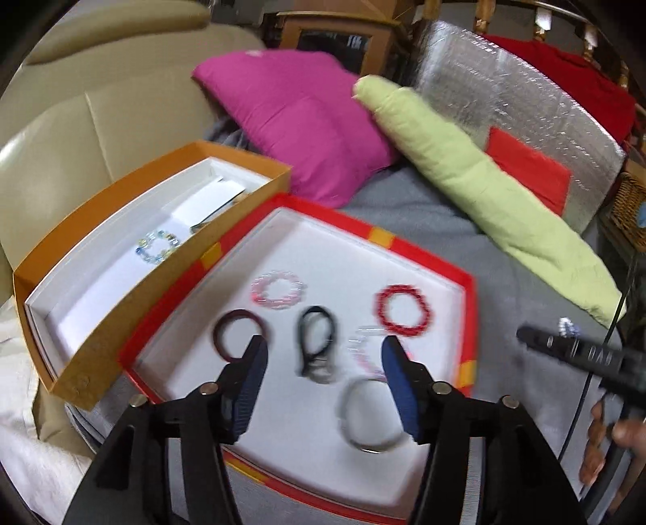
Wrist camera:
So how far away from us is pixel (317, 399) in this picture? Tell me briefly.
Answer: It's roughly 17.2 centimetres from the lens.
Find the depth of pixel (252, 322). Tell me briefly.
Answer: 20.8 centimetres, roughly.
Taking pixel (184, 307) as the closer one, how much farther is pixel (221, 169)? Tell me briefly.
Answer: I'd say 11.6 centimetres.
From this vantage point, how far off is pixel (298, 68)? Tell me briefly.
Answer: 33.0 centimetres or so.
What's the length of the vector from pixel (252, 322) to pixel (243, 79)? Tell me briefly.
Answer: 37.3 centimetres or so.
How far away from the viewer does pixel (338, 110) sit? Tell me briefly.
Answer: It's about 34.1 centimetres away.
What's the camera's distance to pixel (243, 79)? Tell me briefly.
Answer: Depth: 29.0 centimetres.
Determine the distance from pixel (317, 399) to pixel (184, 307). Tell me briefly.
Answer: approx 14.5 centimetres
